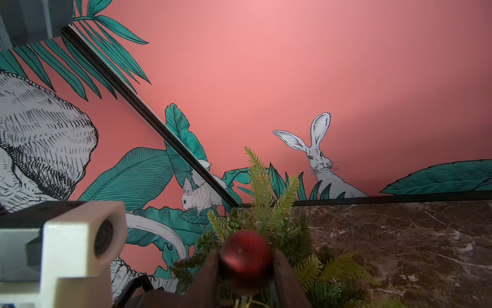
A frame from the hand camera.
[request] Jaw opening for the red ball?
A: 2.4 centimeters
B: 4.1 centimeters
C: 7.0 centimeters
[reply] A
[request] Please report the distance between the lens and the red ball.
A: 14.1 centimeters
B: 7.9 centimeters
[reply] B
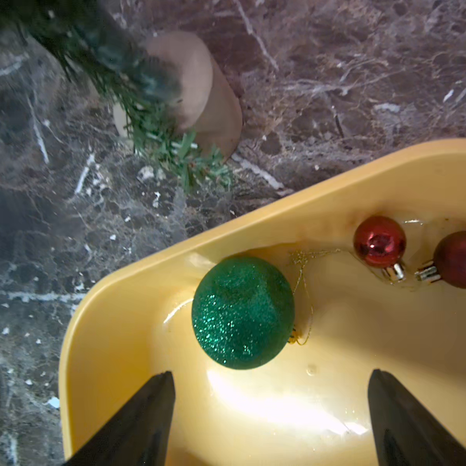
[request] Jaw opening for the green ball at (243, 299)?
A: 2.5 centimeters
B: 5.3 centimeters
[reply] B
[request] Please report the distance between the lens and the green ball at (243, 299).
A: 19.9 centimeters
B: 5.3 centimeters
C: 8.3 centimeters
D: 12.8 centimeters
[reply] D
